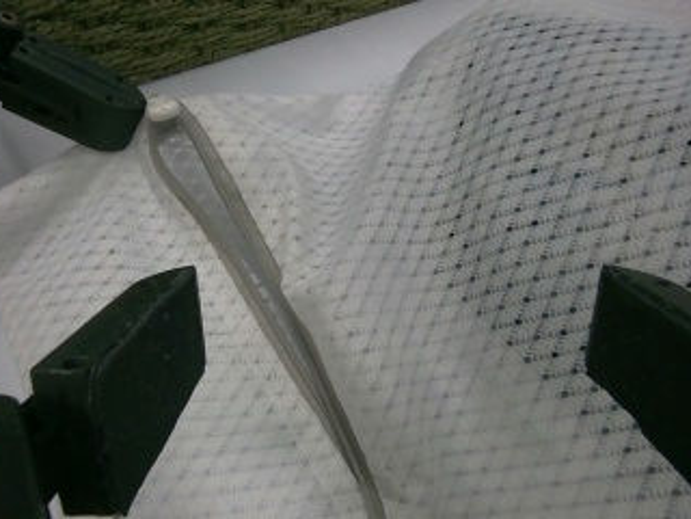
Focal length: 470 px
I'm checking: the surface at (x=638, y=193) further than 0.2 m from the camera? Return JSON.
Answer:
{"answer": false}
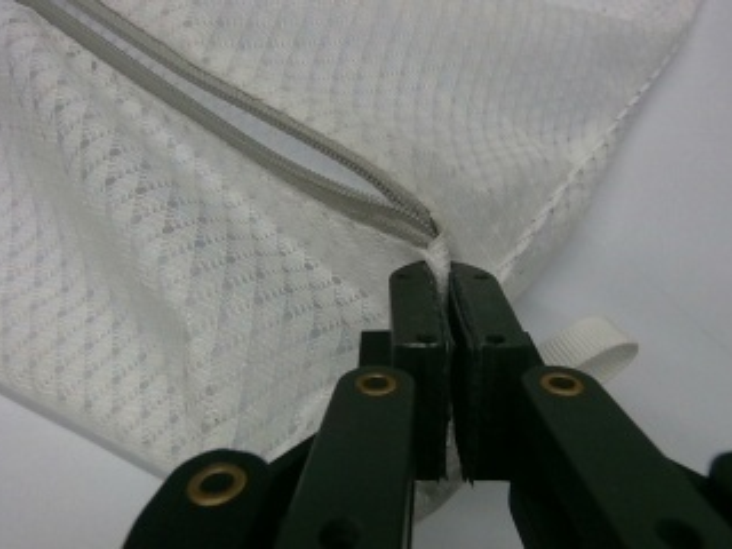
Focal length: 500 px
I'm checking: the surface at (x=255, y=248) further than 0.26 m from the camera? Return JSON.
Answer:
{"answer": false}
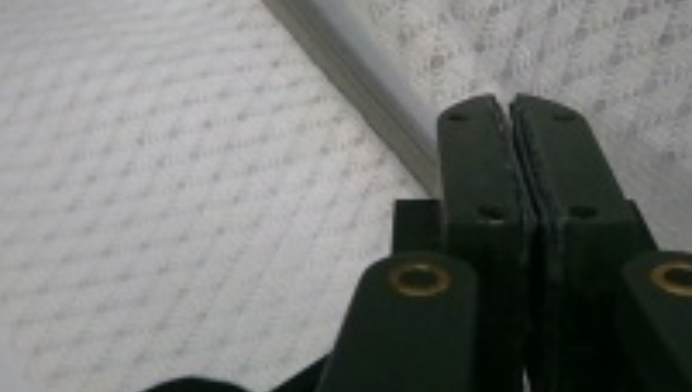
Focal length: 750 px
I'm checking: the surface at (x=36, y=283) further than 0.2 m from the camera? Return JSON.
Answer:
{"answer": false}
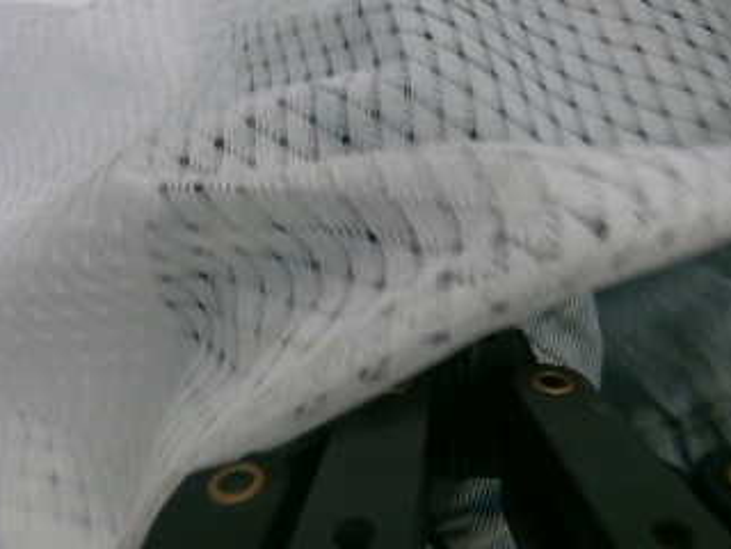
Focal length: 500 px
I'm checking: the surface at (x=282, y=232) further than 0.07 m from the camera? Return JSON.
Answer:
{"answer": true}
